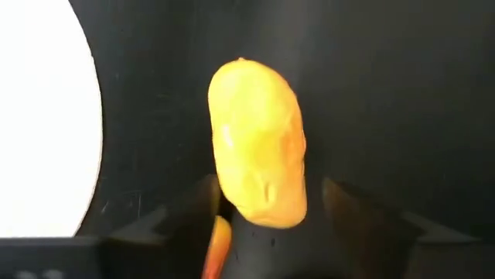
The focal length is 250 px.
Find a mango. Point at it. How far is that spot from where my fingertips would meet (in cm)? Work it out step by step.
Where the fingertips would meet: pixel (272, 185), depth ~ 11.0 cm
Mango: pixel (257, 144), depth ~ 14.6 cm
Ahead = object depth - fingertip depth = 14.6 - 11.0 = 3.6 cm
Right of the fingertips ~ -0.5 cm
Down from the fingertips ~ -1.7 cm
Distance = sqrt(ahead**2 + right**2 + down**2) = sqrt(3.6**2 + (-0.5)**2 + (-1.7)**2) = 4.0 cm
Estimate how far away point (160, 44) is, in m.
0.190
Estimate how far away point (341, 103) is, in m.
0.194
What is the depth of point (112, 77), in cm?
19.3
